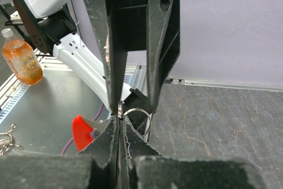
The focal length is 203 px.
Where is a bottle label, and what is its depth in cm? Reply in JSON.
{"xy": [26, 62], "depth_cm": 68.5}
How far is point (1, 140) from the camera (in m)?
0.579
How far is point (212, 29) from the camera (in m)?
0.602
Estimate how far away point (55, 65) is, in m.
0.824
